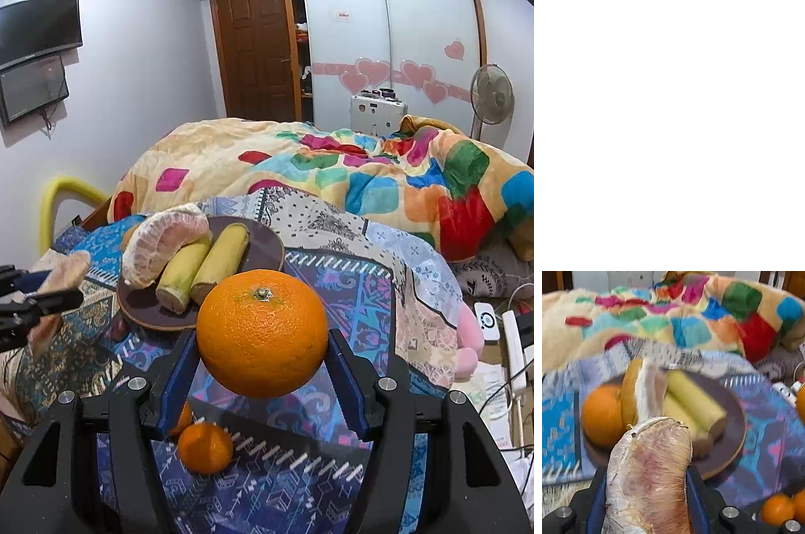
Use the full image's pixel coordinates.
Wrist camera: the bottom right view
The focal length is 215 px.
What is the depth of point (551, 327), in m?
0.507
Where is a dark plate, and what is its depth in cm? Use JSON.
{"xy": [735, 416], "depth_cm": 24.6}
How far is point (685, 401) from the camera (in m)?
0.238
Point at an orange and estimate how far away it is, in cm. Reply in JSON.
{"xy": [602, 416], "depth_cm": 19.5}
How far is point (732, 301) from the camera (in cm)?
63.7
